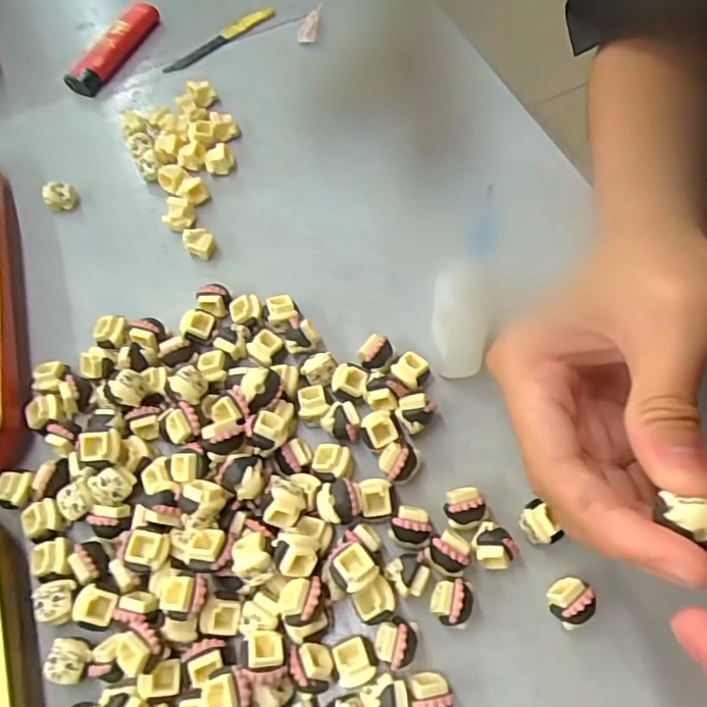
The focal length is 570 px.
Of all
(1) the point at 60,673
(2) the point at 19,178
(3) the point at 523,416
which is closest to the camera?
(3) the point at 523,416

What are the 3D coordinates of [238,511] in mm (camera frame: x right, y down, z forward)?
(-44, 61, 221)

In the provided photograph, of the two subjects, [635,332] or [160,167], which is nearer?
[635,332]

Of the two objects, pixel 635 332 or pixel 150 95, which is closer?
pixel 635 332

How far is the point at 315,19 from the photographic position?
351 mm

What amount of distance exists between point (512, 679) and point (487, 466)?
7.6 cm

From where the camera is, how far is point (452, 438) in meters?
0.244

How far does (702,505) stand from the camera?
0.140 metres

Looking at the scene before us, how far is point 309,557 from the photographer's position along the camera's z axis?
0.201 meters

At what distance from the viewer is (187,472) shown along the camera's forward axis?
0.721ft

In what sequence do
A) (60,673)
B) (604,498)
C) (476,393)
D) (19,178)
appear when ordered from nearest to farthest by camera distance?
1. (604,498)
2. (60,673)
3. (476,393)
4. (19,178)

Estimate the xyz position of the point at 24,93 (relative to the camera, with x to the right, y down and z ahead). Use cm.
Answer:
(-21.2, -16.8, 36.8)

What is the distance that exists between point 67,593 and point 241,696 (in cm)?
7.7

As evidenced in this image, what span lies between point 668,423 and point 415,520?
0.097m

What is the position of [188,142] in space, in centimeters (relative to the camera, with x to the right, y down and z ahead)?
(-9.3, -11.9, 32.1)

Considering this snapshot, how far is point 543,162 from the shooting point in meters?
0.308

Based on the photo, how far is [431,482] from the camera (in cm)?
23.5

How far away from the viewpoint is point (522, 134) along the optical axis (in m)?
0.316

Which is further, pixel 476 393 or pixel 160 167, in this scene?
pixel 160 167

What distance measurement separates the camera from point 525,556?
8.70 inches

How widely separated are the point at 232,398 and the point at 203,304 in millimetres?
57

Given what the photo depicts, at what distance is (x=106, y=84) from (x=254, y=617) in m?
0.327

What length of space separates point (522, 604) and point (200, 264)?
0.213 m
